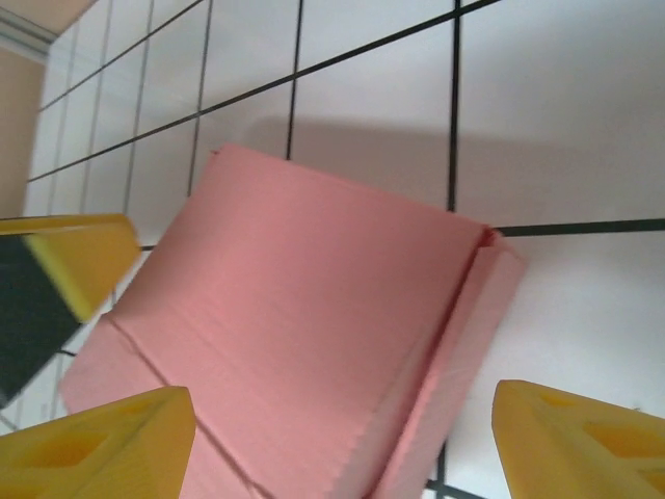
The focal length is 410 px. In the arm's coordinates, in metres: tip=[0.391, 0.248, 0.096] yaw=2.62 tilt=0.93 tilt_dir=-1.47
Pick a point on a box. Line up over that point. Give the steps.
Box: at (312, 333)
Going straight down, the gripper lands at: (425, 391)
Error right in the image ≈ -0.035 m
Error up in the image ≈ 0.018 m
Image right, in the arm's axes = (cos(yaw), sin(yaw)) = (cos(2.62), sin(2.62)) = (-0.867, 0.498)
Image up, in the arm's axes = (-sin(yaw), cos(yaw)) = (-0.498, -0.867)
Move = error right × image right + error up × image up = -0.035 × (-0.867, 0.498) + 0.018 × (-0.498, -0.867) = (0.021, -0.033) m
New position = tip + move = (0.391, 0.248) + (0.021, -0.033) = (0.412, 0.215) m
Length of the move = √(0.021² + (-0.033)²) = 0.039 m
Lined up before moving (within 0.02 m)? 0.039 ≥ 0.02, so no
